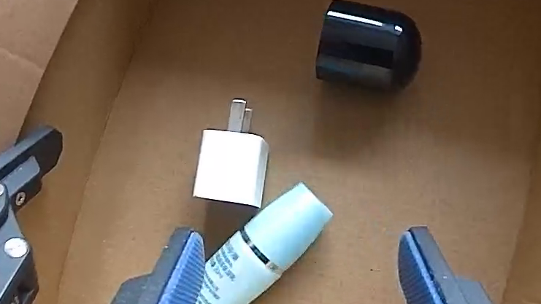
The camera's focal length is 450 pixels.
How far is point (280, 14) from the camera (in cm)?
22.6
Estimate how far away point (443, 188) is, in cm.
19.9
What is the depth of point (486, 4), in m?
0.220
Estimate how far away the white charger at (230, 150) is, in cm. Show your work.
Real span: about 2.9 cm
Endpoints: (200, 145), (267, 156)
Span in pixels = sqrt((267 - 200)^2 + (156 - 145)^2) = 68 px
Depth = focal length * real span / span in pixels = 450 * 2.9 / 68 = 19.2 cm
